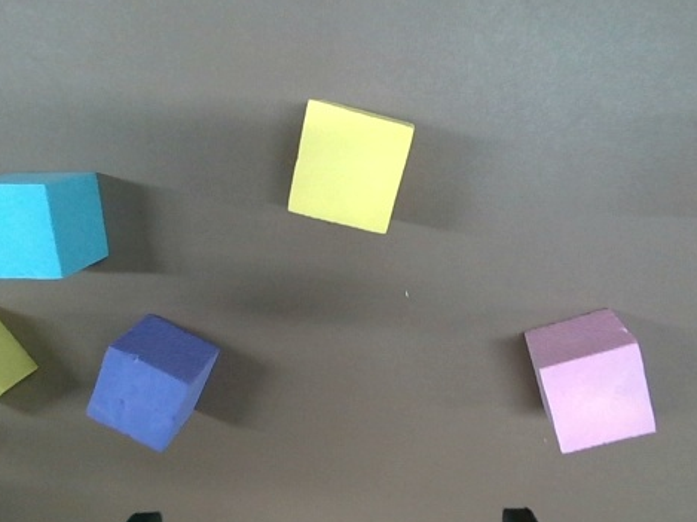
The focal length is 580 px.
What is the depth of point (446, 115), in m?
0.355
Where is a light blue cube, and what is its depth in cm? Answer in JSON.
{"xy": [31, 225], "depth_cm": 34.3}
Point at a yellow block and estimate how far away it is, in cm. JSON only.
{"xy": [351, 155], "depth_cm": 31.0}
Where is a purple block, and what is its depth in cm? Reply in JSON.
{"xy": [586, 356], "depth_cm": 34.3}
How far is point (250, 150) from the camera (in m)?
0.373
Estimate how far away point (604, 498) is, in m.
0.437
